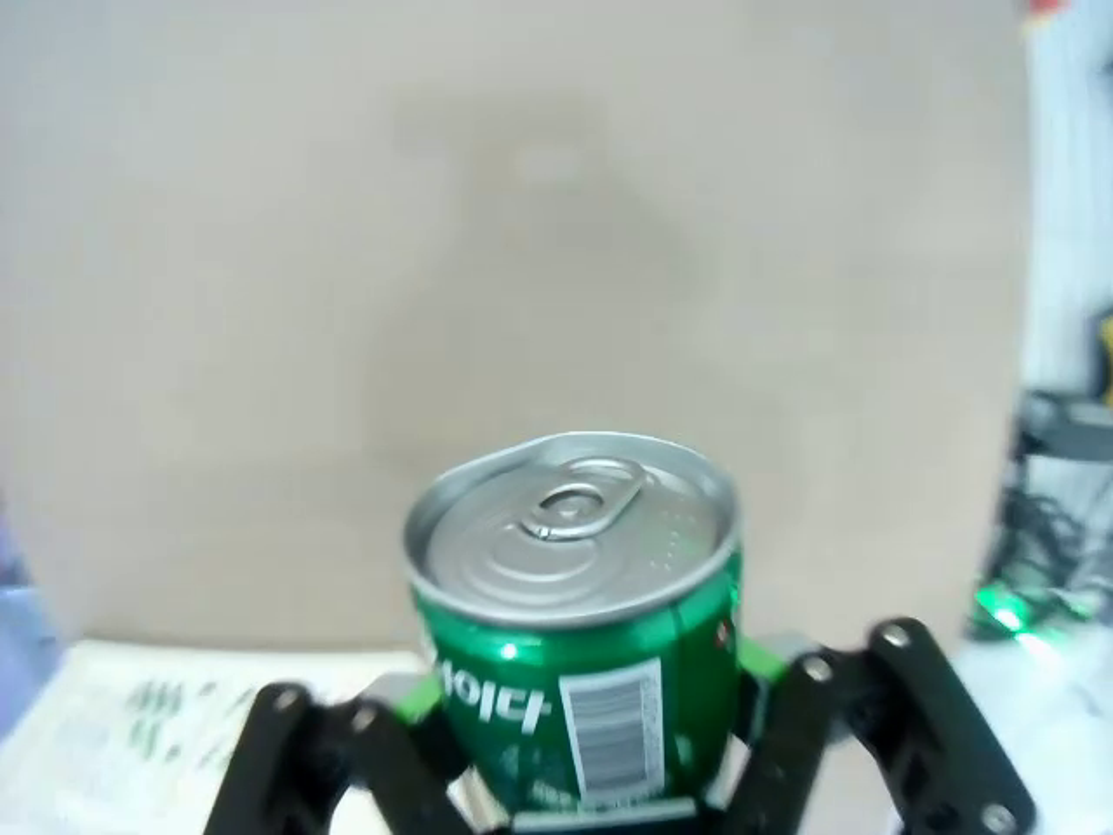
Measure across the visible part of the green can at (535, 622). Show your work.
Actual size ~ 5.5 cm
Edges: (428, 627), (735, 615)
Apparent size = sqrt((735 - 428)**2 + (627 - 615)**2) = 307 px
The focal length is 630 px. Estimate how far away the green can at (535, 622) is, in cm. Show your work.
Distance = focal length * actual size / apparent size = 630 * 5.5 / 307 = 11.3 cm
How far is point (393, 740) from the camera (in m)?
0.097
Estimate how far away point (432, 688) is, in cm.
11.8
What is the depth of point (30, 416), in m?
0.259
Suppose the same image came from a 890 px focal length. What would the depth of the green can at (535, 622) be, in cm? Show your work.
Distance = focal length * actual size / apparent size = 890 * 5.5 / 307 = 15.9 cm
